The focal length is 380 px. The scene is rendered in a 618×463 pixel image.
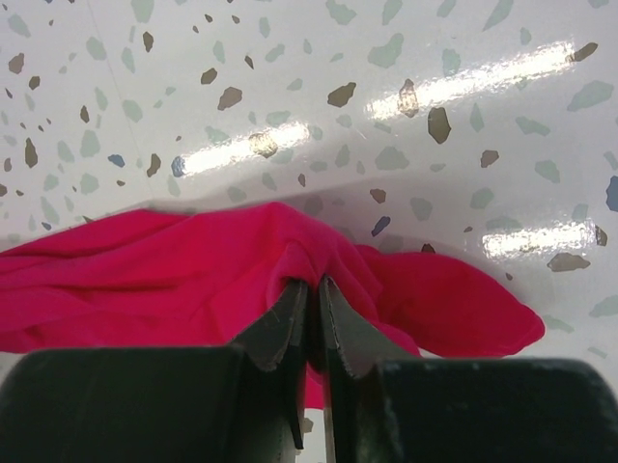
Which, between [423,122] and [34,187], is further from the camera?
[34,187]

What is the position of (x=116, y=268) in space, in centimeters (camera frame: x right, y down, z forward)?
(-14.8, 2.3, 27.8)

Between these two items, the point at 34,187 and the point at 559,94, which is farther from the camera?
the point at 34,187

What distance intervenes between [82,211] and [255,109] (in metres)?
0.18

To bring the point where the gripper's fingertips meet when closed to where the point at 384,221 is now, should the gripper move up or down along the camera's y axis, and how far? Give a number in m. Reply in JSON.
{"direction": "up", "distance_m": 0.028}

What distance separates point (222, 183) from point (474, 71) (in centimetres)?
17.5

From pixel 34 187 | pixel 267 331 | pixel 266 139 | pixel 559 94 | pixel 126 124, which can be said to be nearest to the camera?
pixel 267 331

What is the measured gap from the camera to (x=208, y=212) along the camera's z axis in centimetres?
26.6

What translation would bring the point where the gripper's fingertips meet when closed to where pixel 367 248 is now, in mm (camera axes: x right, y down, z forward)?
(34, -11, 97)

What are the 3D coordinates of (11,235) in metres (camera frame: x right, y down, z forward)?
(-0.289, -0.002, 0.355)

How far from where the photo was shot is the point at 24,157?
0.32 metres

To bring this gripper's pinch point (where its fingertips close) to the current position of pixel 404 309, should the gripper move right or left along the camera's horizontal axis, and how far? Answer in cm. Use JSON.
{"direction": "right", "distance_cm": 5.3}

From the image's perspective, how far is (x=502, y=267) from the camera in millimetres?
230

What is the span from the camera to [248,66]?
0.796 feet

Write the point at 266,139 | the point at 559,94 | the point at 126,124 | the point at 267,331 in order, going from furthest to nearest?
the point at 126,124
the point at 266,139
the point at 559,94
the point at 267,331

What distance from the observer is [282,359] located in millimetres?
72

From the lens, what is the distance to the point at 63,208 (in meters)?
0.33

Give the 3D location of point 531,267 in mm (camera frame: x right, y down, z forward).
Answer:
(128, 18, 224)

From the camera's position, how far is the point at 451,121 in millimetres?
216

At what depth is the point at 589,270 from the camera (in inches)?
8.48

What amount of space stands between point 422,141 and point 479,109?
0.04 metres

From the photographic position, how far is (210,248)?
0.849 ft

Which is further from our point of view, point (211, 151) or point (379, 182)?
point (211, 151)

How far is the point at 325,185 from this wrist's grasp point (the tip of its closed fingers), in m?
0.11

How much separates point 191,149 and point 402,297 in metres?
0.18

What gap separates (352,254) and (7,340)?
320 mm

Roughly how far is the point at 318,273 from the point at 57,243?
10.79 inches
